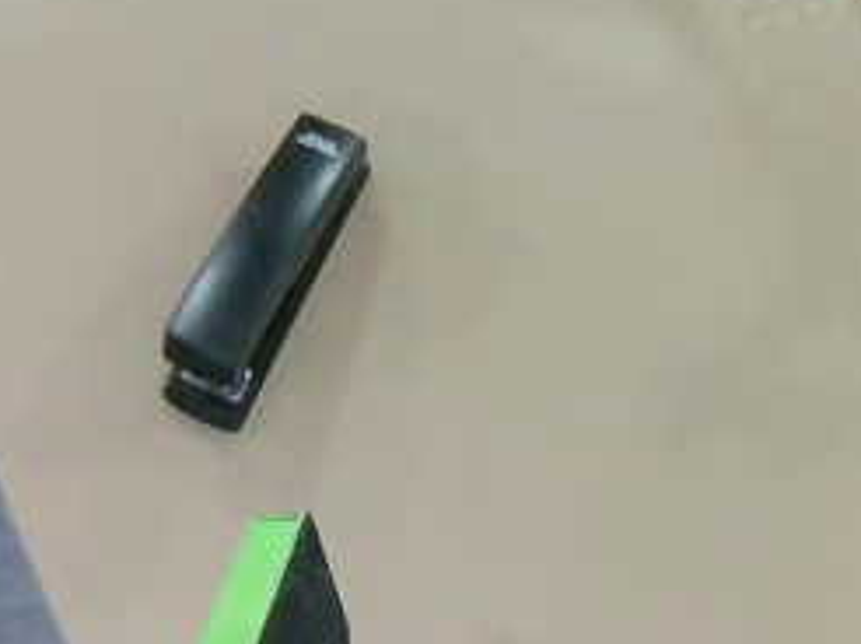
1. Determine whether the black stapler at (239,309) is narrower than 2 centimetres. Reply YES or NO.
NO
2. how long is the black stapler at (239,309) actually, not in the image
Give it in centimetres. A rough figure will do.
12 centimetres
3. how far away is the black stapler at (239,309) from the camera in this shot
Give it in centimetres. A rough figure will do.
42 centimetres
